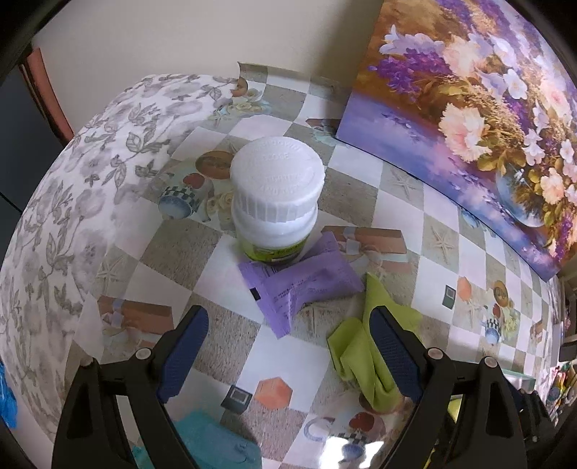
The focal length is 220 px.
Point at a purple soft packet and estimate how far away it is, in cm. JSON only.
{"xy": [303, 284], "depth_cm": 15.5}
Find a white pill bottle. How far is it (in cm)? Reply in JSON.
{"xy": [275, 196], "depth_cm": 10.4}
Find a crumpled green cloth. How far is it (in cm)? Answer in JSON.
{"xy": [367, 346], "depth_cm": 15.7}
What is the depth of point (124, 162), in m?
0.23
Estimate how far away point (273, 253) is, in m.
0.15
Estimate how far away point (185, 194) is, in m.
0.21
